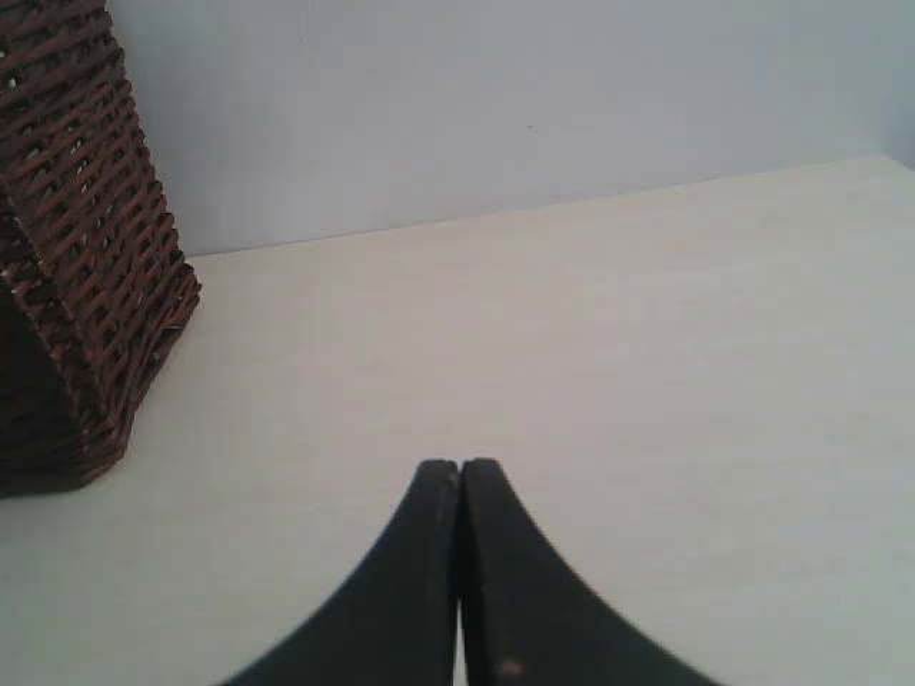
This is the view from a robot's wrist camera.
Prompt: For the basket near (x=79, y=243), what's the left/right correction for the gripper? Use cm.
Response: left: 21.2 centimeters

Prompt: How far ahead of the fingertips is the basket near (x=79, y=243), measured along the gripper's pointing direction? Use cm.
Response: about 29.4 centimeters

